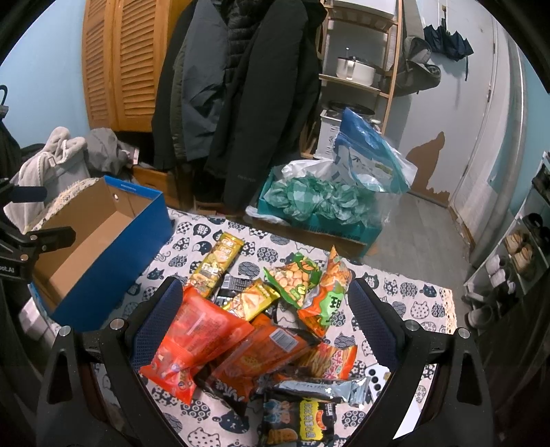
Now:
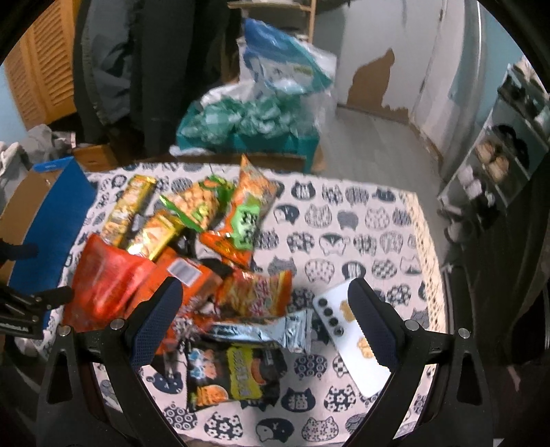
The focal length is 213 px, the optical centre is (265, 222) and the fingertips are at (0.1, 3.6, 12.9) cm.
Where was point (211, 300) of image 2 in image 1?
[294, 363]
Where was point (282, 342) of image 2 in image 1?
[345, 399]
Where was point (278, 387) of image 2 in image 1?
[333, 433]
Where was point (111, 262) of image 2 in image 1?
[212, 318]
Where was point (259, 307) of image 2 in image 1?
[332, 372]
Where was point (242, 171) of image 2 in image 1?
[331, 260]
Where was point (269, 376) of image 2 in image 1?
[328, 423]
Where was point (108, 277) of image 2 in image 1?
[207, 331]
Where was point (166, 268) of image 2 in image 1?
[268, 335]
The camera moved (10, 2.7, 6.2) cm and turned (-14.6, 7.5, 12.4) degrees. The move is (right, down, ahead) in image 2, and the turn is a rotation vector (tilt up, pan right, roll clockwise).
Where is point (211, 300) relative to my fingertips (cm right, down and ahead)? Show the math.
In image 1: (294, 363)
Lens distortion: too large to triangulate
Estimated depth ~ 22.4 cm
Right of the camera ~ -6.1 cm
Down from the camera ~ 8.9 cm
From the fingertips = (right, down, depth) - fingertips = (-6.1, 8.9, 22.4) - (0.1, 3.6, 12.9) = (-6.2, 5.3, 9.5) cm
Is that point where the fingertips would close? no
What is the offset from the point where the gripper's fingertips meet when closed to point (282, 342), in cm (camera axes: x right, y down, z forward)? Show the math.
In image 1: (345, 399)
Lens distortion: too large to triangulate
Estimated depth ~ 19.0 cm
Right of the camera ~ 1.6 cm
Down from the camera ~ 12.2 cm
From the fingertips = (right, down, depth) - fingertips = (1.6, 12.2, 19.0) - (0.1, 3.6, 12.9) = (1.5, 8.6, 6.1) cm
Is that point where the fingertips would close? no
